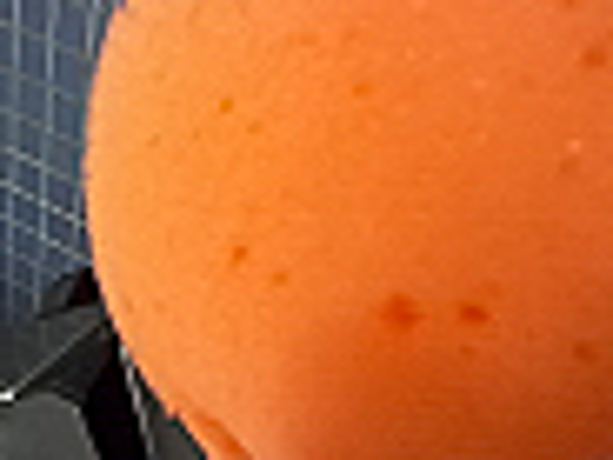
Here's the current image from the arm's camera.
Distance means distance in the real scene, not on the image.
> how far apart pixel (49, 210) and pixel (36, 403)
The actual distance between pixel (49, 210) and pixel (36, 403) is close to 363 mm.
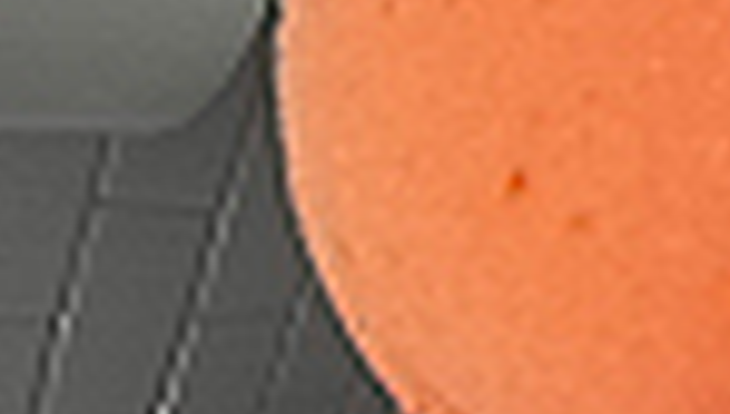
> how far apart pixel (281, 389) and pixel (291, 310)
The actual distance between pixel (281, 389) and pixel (291, 310) is close to 69 mm.
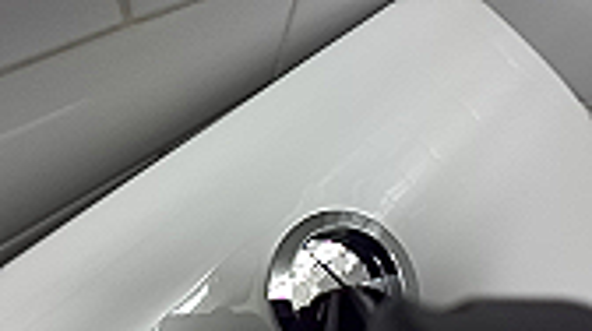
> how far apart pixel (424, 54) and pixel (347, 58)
The actual distance between pixel (424, 54) and pixel (347, 58) is close to 67 mm.
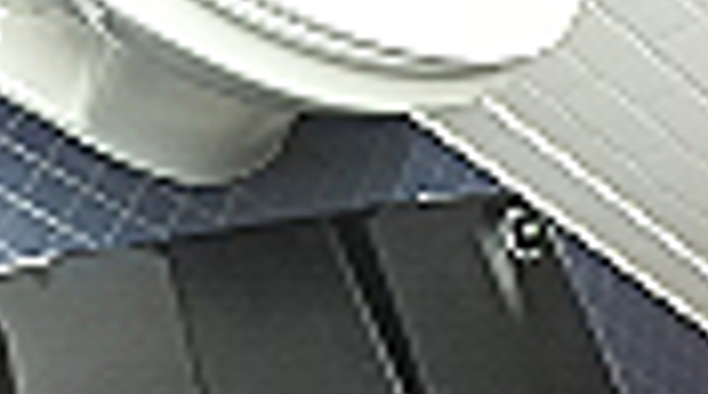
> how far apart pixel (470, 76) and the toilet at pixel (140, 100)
The actual distance between pixel (470, 76) and the toilet at pixel (140, 100) is close to 373 mm.
